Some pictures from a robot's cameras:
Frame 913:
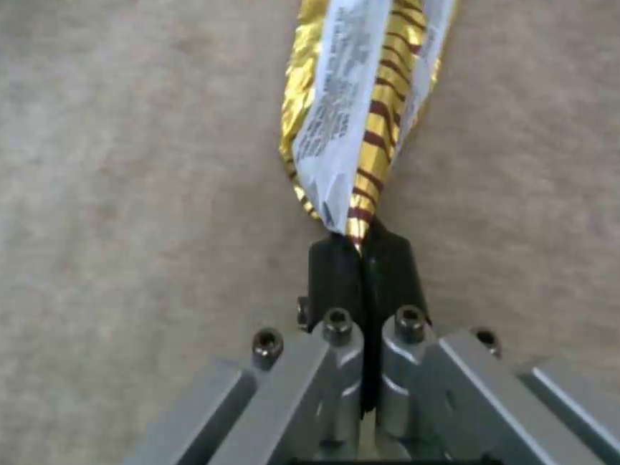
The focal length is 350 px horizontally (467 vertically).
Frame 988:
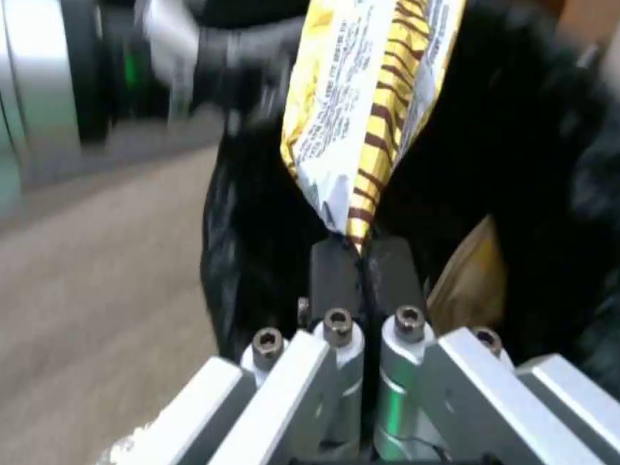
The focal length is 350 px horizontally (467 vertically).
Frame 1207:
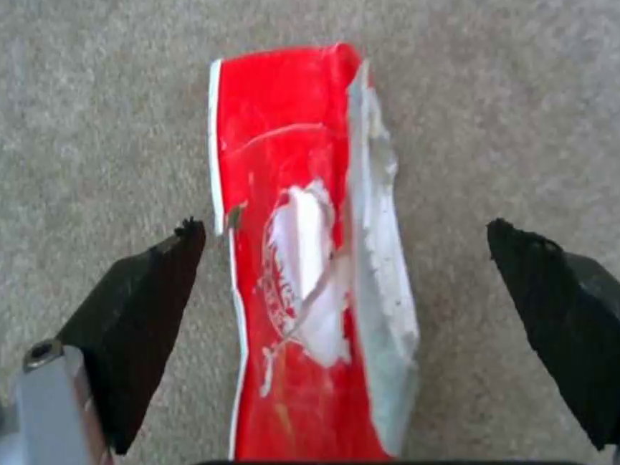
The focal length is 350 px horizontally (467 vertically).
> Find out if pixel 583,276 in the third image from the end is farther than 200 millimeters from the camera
No
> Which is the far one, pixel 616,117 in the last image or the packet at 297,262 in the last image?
Pixel 616,117 in the last image
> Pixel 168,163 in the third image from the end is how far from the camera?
Approx. 136 millimeters
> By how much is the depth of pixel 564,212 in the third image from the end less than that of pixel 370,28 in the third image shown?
69 millimeters
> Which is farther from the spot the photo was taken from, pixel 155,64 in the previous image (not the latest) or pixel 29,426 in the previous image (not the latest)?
Pixel 29,426 in the previous image (not the latest)
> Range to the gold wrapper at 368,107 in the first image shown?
Approx. 122 millimeters
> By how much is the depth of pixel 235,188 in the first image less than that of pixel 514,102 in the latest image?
45 millimeters
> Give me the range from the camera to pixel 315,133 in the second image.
Approx. 129 millimeters
